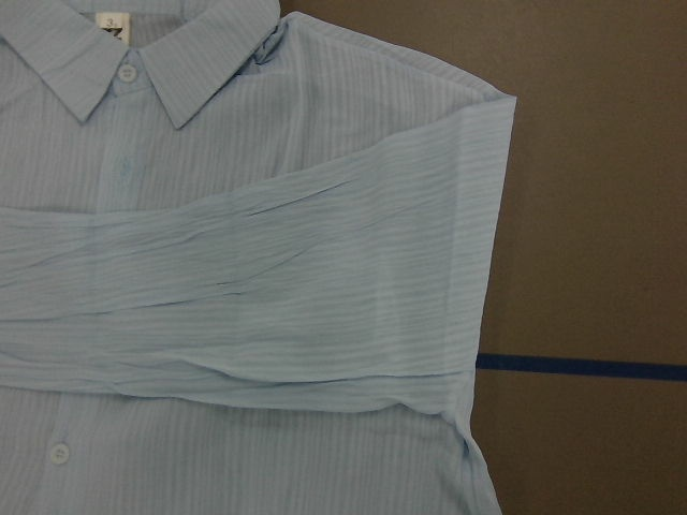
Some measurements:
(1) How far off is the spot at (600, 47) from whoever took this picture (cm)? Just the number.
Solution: 33.8
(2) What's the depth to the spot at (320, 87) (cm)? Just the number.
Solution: 33.9
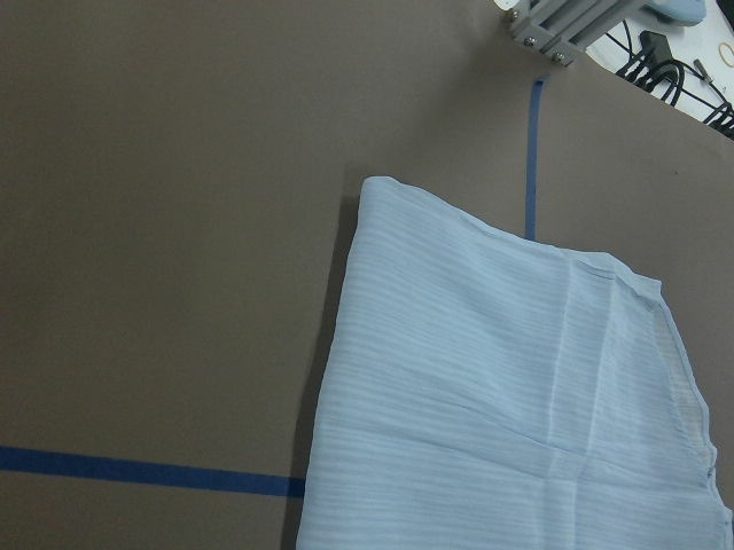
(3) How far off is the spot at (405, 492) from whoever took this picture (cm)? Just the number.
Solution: 31.2
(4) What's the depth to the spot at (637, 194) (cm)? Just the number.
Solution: 48.4
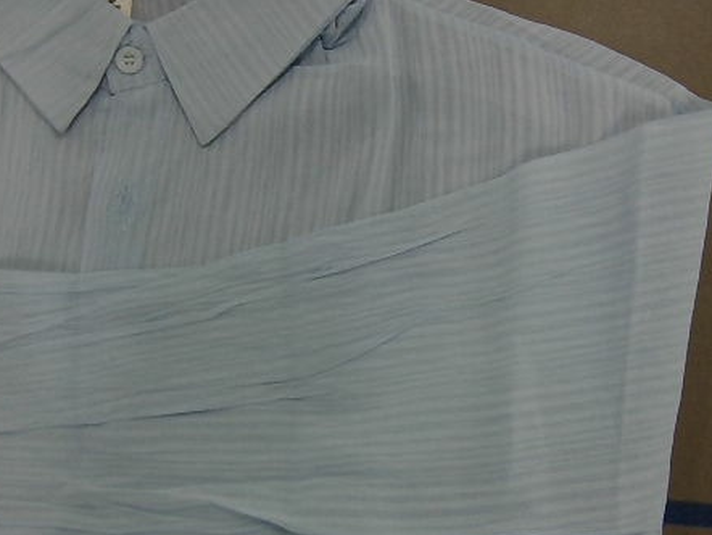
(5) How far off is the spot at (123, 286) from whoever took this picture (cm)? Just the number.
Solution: 33.0
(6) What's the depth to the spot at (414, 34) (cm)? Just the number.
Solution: 34.1
